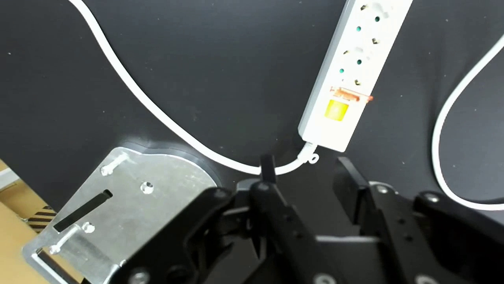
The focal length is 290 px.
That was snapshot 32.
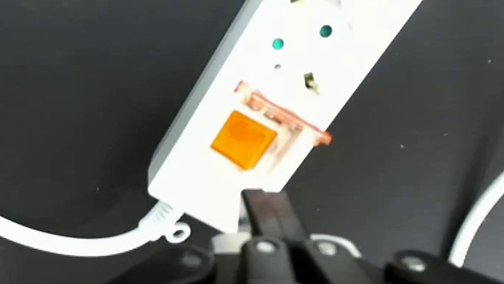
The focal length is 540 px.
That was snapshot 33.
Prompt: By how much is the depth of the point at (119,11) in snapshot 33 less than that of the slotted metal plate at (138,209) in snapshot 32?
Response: 13.0 centimeters

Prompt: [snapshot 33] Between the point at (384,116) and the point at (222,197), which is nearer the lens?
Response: the point at (222,197)

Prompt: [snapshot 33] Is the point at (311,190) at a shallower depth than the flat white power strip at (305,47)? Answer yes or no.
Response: no

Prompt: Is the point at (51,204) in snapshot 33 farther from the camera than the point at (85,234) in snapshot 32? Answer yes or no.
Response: no

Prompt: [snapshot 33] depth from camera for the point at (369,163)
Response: 27.0 centimeters

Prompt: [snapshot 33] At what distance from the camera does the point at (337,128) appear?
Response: 26.2 centimeters

